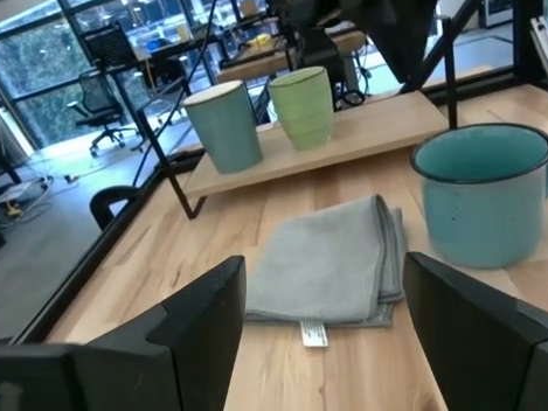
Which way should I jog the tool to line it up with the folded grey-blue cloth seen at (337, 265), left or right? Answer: Right.
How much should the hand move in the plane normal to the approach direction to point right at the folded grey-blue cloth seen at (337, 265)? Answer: 3.7 centimeters right, 12.9 centimeters down.
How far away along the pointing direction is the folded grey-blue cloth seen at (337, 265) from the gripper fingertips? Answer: 23.5 centimeters.
